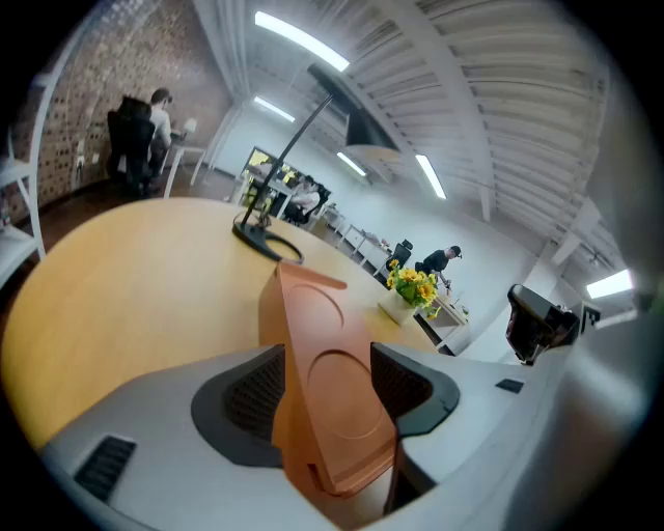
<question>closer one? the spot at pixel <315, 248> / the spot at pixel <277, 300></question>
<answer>Looks like the spot at pixel <277, 300>.</answer>
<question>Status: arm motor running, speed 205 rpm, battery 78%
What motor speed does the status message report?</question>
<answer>The status message reports a motor speed of 205 rpm.</answer>
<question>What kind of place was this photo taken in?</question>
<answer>It was taken in an open office or workshop space with a brick wall, desks and people working.</answer>
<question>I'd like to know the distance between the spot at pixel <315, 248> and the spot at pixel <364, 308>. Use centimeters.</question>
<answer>Around 31.6 cm.</answer>
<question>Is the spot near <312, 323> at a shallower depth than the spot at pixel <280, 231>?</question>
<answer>Yes.</answer>
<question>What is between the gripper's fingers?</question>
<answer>A copper-coloured, tray-like object with round recesses is between the gripper's fingers.</answer>
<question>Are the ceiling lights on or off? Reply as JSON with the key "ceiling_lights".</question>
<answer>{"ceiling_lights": "on"}</answer>
